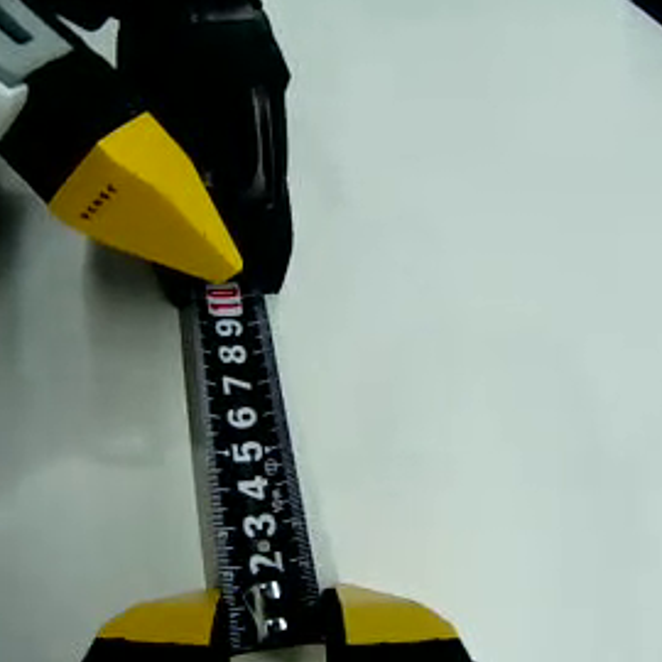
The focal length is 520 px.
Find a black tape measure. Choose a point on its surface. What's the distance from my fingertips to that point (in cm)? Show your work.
Where the fingertips would meet: at (278, 585), depth ≈ 12.5 cm
Black tape measure: at (251, 494), depth ≈ 12.3 cm
Forward = object depth − fingertip depth = 12.3 − 12.5 = -0.2 cm
Right of the fingertips ≈ -0.7 cm
Down from the fingertips ≈ -2.6 cm
Straight-line distance = √(forward² + right² + down²) = √((-0.2)² + (-0.7)² + (-2.6)²) = 2.7 cm
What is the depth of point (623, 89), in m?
0.240
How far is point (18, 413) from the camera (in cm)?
15.3
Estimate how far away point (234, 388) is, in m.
0.137
